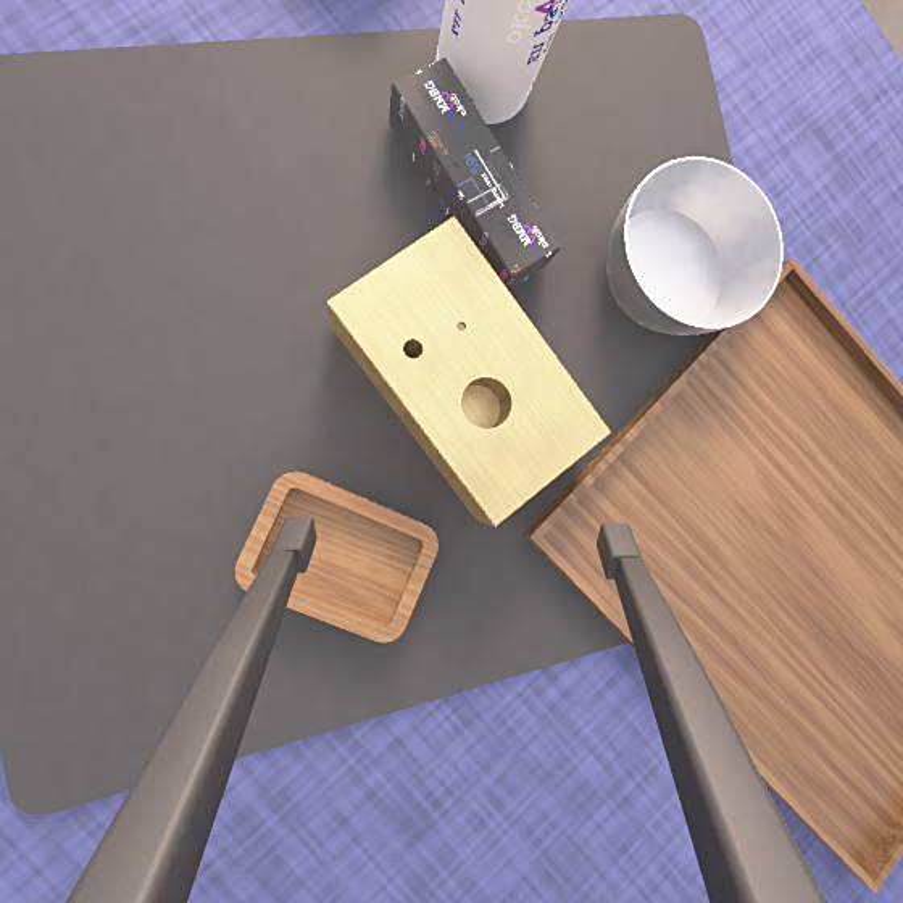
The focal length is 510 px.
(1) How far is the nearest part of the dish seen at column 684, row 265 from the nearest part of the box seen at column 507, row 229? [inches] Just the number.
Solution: 1
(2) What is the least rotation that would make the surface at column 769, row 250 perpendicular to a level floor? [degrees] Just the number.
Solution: 4
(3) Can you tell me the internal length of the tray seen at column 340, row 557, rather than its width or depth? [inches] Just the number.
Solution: 3
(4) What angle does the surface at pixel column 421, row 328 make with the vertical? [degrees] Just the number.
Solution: 90
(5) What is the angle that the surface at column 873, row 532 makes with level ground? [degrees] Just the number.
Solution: 0
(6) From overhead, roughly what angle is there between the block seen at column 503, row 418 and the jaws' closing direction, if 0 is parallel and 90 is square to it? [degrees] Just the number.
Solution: 51
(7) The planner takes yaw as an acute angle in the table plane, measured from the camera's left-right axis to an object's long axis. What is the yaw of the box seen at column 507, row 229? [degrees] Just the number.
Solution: 57
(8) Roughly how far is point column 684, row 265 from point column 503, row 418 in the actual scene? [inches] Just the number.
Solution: 6
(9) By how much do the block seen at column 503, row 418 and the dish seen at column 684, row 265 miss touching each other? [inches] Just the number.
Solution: 2
